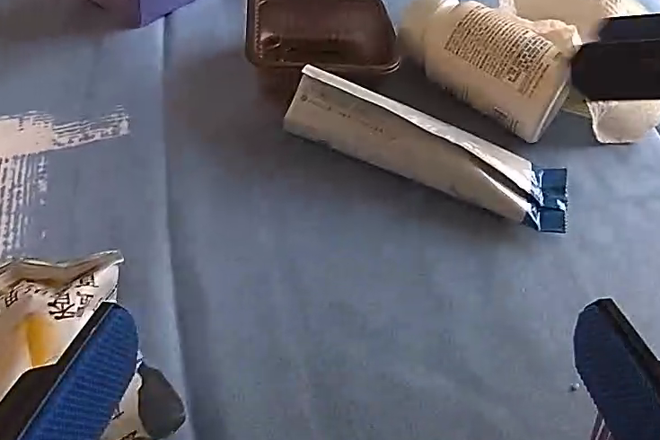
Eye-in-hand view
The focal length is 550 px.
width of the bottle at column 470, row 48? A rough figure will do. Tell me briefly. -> The physical width of the bottle at column 470, row 48 comes out to 5 centimeters.
